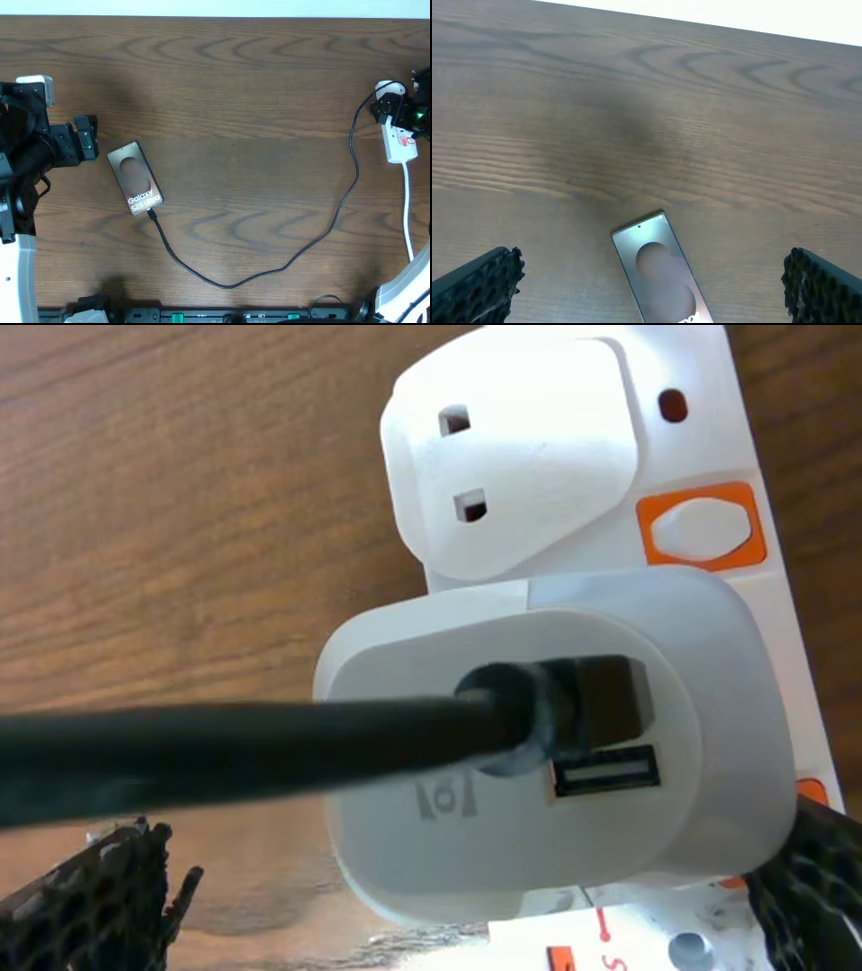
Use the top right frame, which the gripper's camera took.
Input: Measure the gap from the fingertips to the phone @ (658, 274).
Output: ~281 millimeters
